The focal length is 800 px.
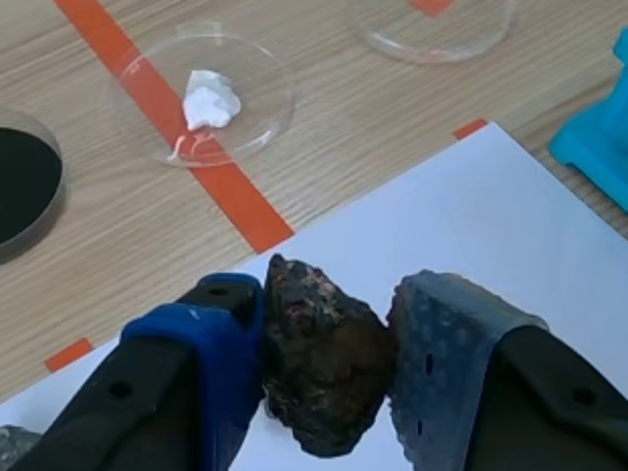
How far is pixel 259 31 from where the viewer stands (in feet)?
1.415

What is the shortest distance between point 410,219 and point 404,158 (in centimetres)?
3.5

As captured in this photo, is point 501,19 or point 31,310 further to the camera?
point 501,19

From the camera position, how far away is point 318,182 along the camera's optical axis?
373 millimetres

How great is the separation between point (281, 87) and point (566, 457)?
333 millimetres

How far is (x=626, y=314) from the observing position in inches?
13.22

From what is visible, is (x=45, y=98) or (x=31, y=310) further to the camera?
(x=45, y=98)

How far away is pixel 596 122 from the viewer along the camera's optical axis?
0.378 metres

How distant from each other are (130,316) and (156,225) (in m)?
0.048

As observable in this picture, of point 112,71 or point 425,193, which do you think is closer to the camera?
point 425,193

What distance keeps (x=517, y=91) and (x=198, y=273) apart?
0.187 meters

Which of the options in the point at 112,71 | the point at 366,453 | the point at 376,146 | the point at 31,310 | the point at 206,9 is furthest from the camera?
the point at 206,9

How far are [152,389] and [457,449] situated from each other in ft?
0.156

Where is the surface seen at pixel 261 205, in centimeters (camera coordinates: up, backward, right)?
(1.3, -36.4, -2.4)

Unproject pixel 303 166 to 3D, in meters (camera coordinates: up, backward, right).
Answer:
(0.032, -0.378, -0.005)

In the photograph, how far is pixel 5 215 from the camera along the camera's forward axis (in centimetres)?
35.2

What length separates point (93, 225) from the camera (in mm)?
355

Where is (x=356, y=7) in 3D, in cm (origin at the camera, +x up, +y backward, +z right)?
(12.2, -44.2, 2.2)

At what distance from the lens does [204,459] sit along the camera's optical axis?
0.365 ft

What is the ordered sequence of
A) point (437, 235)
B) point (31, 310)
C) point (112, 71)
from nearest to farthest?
point (31, 310)
point (437, 235)
point (112, 71)

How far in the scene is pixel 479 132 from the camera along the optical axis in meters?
0.393

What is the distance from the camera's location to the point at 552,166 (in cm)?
38.2

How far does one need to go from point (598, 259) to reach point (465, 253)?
57 millimetres
